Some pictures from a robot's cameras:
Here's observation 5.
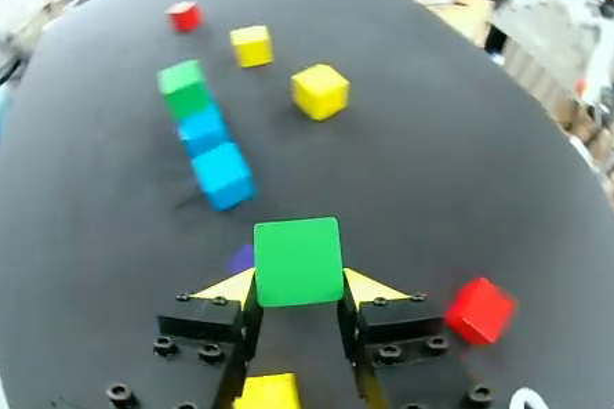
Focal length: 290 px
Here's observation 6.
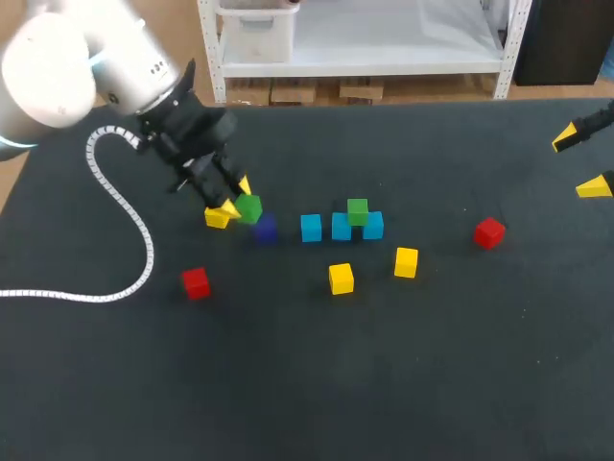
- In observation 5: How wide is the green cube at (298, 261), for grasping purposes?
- 3.1 cm
